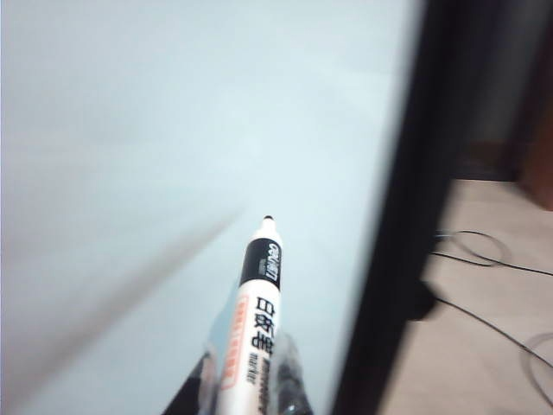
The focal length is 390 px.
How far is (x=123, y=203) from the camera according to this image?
202mm

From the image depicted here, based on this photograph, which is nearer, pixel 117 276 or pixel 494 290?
pixel 117 276

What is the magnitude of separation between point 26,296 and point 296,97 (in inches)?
7.37

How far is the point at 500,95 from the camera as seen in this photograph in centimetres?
260.2

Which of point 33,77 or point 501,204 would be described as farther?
point 501,204

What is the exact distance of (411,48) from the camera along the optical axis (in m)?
0.180

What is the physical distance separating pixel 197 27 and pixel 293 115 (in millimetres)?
57

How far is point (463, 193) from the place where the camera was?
8.690ft

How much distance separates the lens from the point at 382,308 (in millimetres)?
244

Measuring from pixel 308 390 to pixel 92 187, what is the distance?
0.215m

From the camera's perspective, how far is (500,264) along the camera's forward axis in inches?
74.74

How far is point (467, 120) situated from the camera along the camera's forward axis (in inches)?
7.25

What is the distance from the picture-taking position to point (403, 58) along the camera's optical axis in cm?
18.3

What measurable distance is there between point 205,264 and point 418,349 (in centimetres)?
134.6

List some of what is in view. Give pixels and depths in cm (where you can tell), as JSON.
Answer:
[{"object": "pen", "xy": [257, 332]}, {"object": "whiteboard", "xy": [174, 130], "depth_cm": 18.6}]

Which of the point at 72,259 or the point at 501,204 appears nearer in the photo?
the point at 72,259

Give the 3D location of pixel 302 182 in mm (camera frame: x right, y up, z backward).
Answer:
(11, 12, -209)

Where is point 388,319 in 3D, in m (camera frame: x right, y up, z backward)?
(0.067, -0.071, -0.249)
